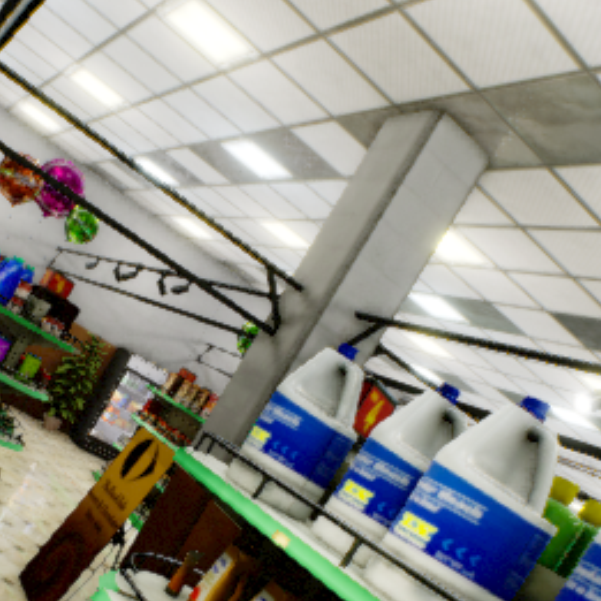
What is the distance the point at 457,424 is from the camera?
2221mm

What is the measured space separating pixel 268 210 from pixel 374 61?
5.11m

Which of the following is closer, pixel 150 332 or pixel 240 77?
pixel 240 77

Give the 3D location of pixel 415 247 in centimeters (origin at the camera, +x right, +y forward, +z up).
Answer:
(85, 648, 37)

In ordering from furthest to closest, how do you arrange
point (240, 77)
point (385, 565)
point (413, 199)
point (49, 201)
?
point (49, 201) → point (240, 77) → point (413, 199) → point (385, 565)

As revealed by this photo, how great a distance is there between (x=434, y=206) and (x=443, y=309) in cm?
495

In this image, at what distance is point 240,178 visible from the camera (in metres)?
10.5

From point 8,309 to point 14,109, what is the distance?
7716 mm

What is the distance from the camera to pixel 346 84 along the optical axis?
268 inches

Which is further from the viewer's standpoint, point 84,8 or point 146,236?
point 146,236

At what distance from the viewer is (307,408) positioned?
92.8 inches

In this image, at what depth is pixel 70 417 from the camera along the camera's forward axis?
46.8 feet

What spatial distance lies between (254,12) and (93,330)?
10211 millimetres

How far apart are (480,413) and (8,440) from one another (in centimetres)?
471

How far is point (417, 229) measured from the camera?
647 cm

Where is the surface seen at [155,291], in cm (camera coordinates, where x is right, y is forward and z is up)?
(-323, 1606, 17)

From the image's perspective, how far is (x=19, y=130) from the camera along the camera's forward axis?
1422cm

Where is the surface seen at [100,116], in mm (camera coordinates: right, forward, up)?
(-3054, 11230, 2684)

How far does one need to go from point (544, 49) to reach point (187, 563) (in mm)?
3914

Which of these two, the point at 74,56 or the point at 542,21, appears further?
the point at 74,56

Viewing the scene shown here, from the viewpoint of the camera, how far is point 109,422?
1500 centimetres

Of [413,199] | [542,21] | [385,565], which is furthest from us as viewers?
[413,199]

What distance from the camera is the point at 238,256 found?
15.2 meters
